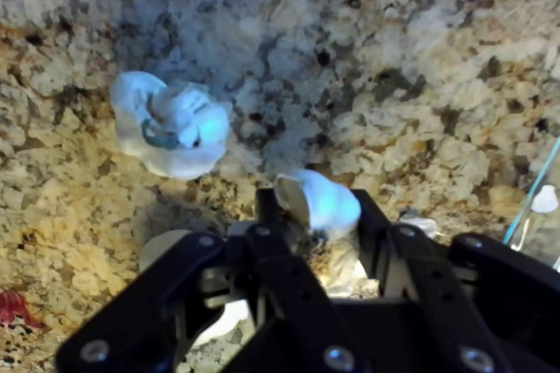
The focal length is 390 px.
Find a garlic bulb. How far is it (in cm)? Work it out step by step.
Pixel: (172, 123)
Opposite edges: (115, 115), (226, 140)
Apparent size = sqrt((226 - 115)^2 + (140 - 115)^2) = 114 px
True size ≈ 4.8 cm
Distance = focal length * true size / apparent size = 390 * 4.8 / 114 = 16.4 cm
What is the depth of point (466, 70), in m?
0.167
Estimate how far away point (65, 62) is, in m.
0.185
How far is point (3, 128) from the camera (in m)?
0.201
